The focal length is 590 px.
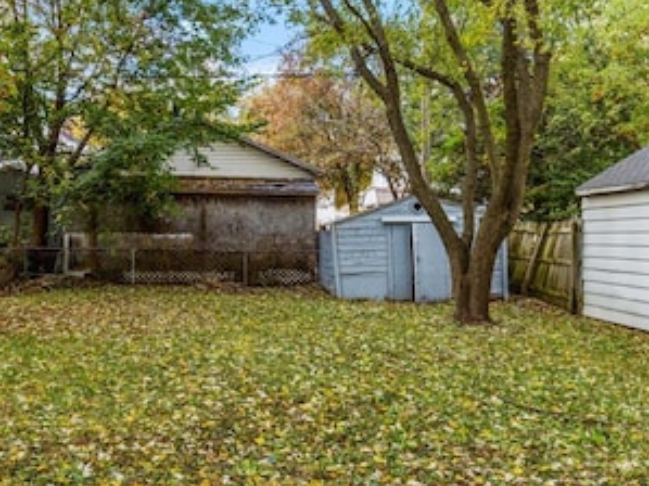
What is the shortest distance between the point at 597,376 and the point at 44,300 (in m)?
8.70

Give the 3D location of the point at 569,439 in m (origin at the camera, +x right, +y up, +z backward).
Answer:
(1.69, -1.38, -4.52)

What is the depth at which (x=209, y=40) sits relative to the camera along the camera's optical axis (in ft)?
41.0

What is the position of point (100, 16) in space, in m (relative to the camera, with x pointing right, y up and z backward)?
(-4.40, 4.43, -10.95)

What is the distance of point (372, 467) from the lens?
3839mm

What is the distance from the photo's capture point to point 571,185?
16197 mm

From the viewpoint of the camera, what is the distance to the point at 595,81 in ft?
50.4

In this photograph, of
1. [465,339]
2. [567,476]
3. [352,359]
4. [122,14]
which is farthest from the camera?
[122,14]

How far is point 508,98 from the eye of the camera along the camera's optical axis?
8.37m

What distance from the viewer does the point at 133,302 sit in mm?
10524

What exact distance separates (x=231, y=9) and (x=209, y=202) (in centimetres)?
447

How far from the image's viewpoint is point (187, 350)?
22.4 ft

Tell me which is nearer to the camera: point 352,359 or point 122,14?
point 352,359

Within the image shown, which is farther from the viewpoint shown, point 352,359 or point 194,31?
point 194,31

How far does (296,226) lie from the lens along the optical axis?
14432 mm

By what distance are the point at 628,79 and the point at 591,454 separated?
12.7m

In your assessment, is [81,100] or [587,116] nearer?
[81,100]

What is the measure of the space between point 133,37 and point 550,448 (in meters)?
10.6

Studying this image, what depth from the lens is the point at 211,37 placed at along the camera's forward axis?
41.1 feet

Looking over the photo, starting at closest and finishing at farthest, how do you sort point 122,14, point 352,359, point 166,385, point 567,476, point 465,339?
point 567,476 < point 166,385 < point 352,359 < point 465,339 < point 122,14

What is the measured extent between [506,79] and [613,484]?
5864mm

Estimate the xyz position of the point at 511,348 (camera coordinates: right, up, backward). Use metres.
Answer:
(2.19, -1.27, -7.63)

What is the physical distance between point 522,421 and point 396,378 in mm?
1376
